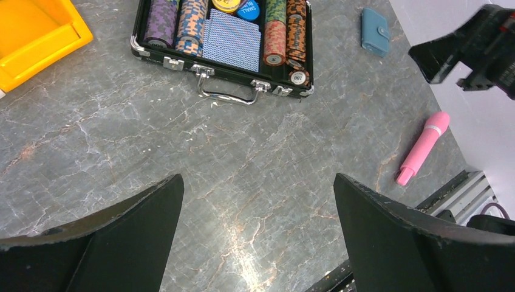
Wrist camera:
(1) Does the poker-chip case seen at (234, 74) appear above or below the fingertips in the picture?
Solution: above
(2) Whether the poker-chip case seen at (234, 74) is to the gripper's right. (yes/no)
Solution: no
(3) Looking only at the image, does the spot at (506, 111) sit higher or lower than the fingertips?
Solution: higher
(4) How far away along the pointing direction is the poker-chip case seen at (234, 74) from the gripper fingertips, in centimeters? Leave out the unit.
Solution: 26.9
